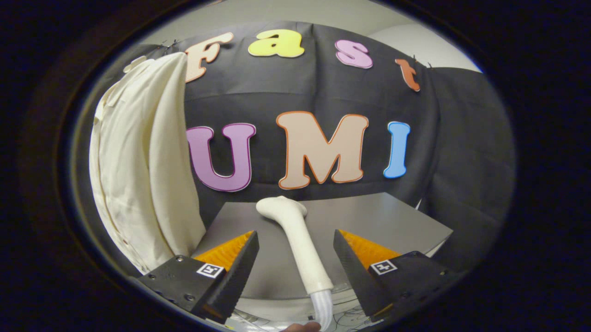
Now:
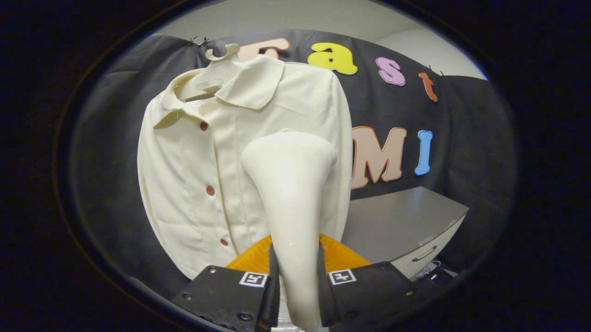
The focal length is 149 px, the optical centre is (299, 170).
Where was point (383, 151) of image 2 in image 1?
[331, 144]
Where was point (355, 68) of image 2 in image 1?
[302, 50]
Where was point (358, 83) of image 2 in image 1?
[303, 64]
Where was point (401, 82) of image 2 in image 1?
[367, 64]
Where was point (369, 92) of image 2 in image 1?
[316, 73]
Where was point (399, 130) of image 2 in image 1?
[356, 117]
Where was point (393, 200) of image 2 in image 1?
[332, 210]
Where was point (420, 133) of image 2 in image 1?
[391, 124]
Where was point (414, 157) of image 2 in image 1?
[382, 155]
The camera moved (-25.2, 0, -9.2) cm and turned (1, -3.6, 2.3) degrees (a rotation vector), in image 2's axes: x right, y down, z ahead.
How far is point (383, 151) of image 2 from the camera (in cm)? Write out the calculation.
Same point in image 1: (331, 144)
Lens distortion: too large to triangulate
Estimated depth: about 62.7 cm
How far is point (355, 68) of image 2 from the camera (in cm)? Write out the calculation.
Same point in image 1: (302, 50)
Lens distortion: too large to triangulate
Estimated depth: about 50.8 cm
